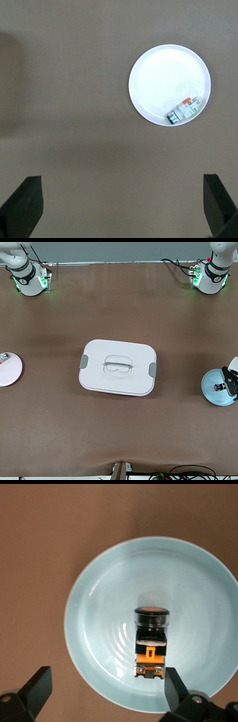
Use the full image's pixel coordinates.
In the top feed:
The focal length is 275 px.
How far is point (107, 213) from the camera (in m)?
0.660
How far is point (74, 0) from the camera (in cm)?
64.1
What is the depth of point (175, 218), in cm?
65.3
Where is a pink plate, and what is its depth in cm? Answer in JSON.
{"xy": [158, 80], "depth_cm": 63.8}
